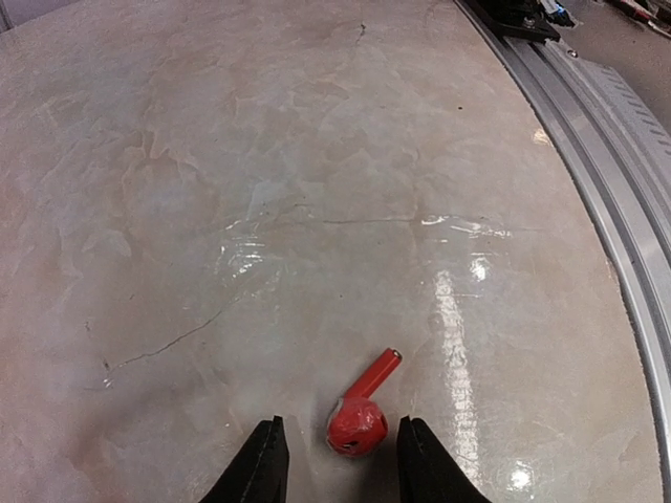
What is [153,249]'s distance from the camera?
13.2 cm

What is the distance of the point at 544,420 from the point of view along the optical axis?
0.099 meters

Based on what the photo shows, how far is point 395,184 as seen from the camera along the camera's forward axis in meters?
0.151

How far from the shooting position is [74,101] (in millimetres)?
196

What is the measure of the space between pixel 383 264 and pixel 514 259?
52 millimetres

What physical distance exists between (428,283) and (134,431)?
0.110 metres

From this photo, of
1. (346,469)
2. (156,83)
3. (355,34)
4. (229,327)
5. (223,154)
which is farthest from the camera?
(355,34)

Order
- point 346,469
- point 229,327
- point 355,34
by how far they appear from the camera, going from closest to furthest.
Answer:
point 346,469, point 229,327, point 355,34

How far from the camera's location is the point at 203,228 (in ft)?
0.452

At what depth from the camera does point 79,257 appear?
0.130 metres

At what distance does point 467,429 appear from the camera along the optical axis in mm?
99

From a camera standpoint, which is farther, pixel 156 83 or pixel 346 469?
pixel 156 83

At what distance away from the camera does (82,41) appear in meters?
0.259

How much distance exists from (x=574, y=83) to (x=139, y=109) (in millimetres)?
293

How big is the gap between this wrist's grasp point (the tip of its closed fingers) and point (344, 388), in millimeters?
16

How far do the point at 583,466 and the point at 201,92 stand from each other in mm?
249

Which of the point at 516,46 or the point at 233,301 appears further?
the point at 516,46

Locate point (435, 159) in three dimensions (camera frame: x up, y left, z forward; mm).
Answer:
(42, -45, 161)

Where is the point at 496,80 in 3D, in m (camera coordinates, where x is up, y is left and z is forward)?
(0.111, -0.103, 0.206)

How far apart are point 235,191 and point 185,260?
0.037 metres

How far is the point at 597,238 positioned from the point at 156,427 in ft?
0.618

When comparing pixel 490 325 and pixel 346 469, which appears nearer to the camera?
pixel 346 469

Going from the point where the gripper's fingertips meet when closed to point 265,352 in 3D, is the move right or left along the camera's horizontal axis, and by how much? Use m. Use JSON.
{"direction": "left", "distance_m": 0.023}

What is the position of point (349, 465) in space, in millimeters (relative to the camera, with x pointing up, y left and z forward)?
(-61, -4, 94)

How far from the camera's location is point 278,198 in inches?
5.76

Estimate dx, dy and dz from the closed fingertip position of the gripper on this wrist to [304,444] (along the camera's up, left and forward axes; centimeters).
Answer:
(-0.5, 1.1, 0.3)

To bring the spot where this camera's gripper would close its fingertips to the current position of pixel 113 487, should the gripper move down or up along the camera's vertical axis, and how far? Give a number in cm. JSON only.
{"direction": "down", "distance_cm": 2.3}
